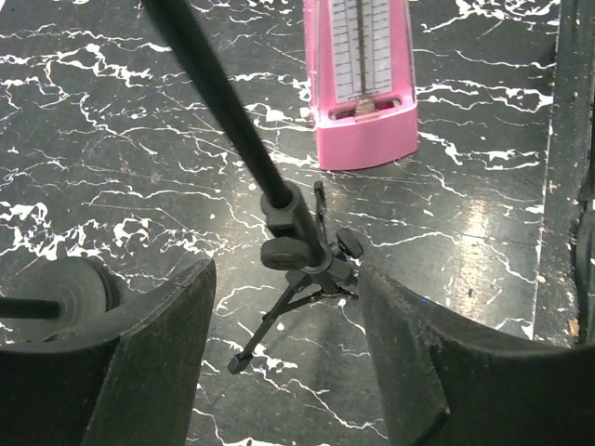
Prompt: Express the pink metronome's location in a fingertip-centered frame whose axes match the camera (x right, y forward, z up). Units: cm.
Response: (5.9, 13.2, 10.4)

